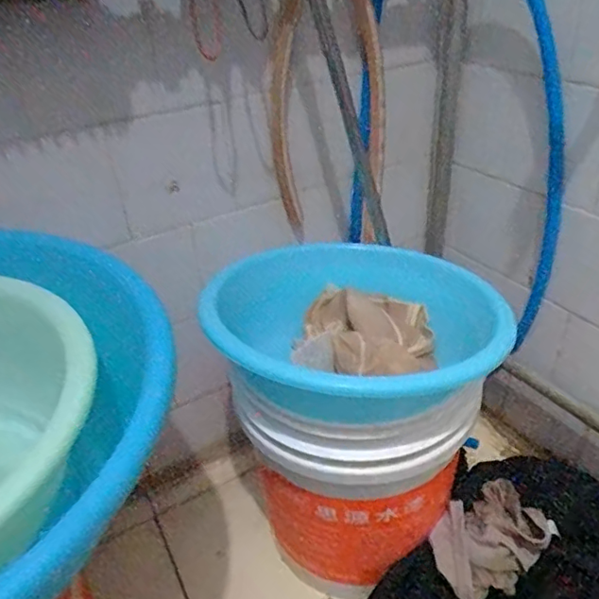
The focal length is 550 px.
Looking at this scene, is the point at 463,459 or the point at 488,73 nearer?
the point at 488,73

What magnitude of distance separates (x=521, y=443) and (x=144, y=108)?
2.570ft

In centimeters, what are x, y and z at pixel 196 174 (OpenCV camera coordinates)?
(-13.1, -15.9, 69.5)

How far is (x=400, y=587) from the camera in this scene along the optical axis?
2.290 feet

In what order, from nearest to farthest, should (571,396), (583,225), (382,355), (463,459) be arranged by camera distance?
(382,355), (583,225), (571,396), (463,459)

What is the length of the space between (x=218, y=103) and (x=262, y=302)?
25.5 cm

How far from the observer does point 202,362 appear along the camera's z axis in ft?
2.836

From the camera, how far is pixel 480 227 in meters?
0.862

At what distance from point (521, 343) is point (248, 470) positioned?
0.489 metres

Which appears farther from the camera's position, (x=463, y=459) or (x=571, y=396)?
(x=463, y=459)

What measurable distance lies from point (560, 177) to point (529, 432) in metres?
0.443

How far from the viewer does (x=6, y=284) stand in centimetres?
53.2

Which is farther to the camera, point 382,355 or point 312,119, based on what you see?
point 312,119

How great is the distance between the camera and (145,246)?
71.0cm

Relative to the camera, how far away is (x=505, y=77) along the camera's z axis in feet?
2.384

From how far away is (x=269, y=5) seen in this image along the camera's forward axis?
24.90 inches

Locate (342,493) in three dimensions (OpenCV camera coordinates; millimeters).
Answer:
(48, 215, 605)

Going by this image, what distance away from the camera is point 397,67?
0.788m

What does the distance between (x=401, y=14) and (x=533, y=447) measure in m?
0.707

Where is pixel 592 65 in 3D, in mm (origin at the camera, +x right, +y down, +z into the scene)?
(323, -257, 601)

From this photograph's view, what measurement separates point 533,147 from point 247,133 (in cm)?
38.7

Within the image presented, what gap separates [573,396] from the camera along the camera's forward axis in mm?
779

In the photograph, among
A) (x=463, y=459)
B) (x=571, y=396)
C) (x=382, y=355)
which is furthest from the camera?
(x=463, y=459)
